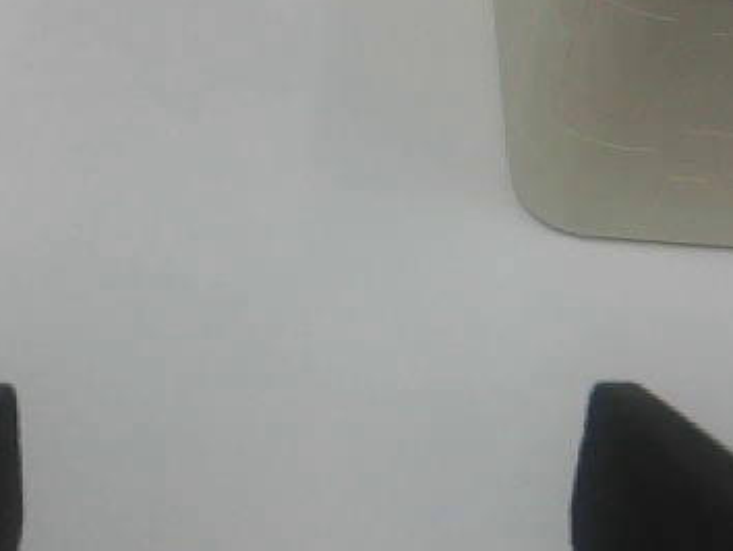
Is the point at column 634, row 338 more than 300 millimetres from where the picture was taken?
Yes
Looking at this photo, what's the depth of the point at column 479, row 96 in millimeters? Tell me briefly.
Looks like 494 millimetres.
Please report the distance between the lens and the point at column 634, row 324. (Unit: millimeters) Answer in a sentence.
It's 428 millimetres away.
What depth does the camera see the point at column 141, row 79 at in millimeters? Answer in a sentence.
I'd say 477 millimetres.
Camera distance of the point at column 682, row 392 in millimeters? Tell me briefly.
Roughly 412 millimetres.
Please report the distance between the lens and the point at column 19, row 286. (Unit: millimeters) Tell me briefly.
406 millimetres.
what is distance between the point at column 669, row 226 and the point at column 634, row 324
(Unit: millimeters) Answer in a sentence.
They're about 44 millimetres apart.
